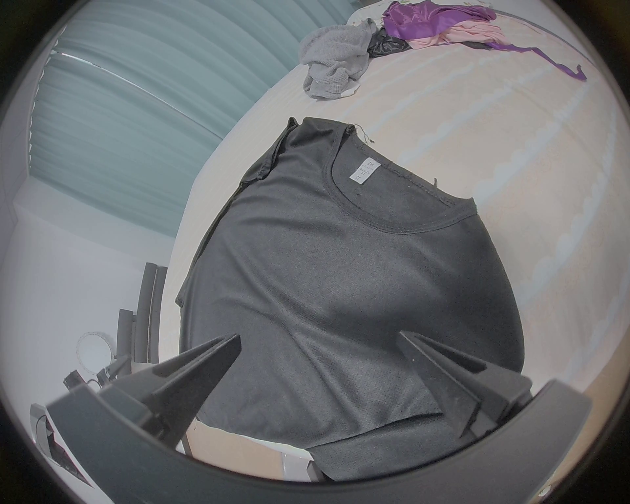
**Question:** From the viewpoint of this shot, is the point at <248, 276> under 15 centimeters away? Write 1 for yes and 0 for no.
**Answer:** 0

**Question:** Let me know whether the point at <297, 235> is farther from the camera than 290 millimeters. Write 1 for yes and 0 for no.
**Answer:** 0

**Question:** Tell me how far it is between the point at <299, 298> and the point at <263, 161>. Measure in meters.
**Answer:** 0.260 meters

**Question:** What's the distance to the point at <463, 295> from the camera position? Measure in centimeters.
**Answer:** 8.8 centimeters

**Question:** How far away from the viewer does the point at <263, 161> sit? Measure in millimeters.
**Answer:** 288 millimeters

